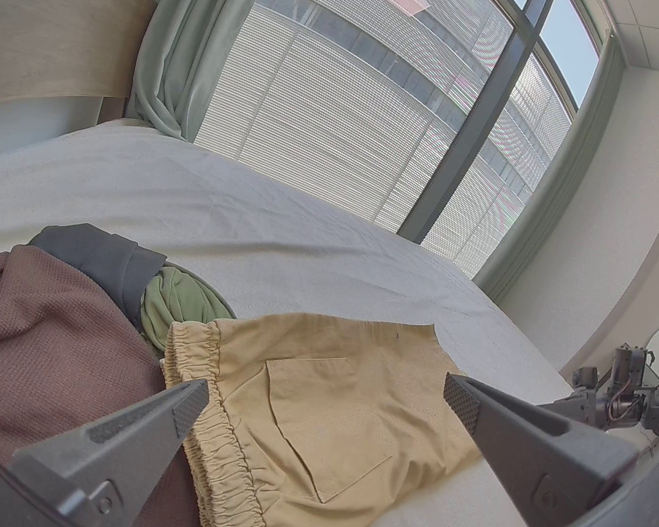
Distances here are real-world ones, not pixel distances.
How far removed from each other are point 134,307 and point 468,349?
65.3 centimetres

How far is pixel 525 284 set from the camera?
5.698 ft

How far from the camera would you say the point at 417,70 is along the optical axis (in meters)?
1.05

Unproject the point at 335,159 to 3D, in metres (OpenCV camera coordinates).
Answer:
(0.033, -0.530, 1.219)

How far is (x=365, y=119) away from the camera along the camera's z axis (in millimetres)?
1135

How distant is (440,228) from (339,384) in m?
1.49

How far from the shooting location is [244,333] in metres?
0.18

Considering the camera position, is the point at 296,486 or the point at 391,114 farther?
the point at 391,114

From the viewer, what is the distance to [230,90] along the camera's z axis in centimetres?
89.2

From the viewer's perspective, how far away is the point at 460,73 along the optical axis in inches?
43.39

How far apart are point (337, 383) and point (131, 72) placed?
1.14 m

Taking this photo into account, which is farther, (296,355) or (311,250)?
(311,250)

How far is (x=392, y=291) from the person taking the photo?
61.3 centimetres

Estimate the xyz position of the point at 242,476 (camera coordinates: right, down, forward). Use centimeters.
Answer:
(-4.8, 12.1, 11.2)

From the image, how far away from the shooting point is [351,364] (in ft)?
0.97

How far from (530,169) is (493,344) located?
5.084ft

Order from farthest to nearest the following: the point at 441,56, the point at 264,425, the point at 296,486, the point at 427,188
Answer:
the point at 427,188 → the point at 441,56 → the point at 264,425 → the point at 296,486

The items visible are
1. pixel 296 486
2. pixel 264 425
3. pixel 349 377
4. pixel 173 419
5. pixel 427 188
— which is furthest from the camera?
pixel 427 188

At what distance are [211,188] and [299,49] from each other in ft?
2.70

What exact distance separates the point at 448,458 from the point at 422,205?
1.43 m

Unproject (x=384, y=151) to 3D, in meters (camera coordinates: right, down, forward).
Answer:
(0.301, -0.599, 1.262)

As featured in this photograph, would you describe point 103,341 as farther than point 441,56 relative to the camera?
No

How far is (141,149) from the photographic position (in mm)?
556
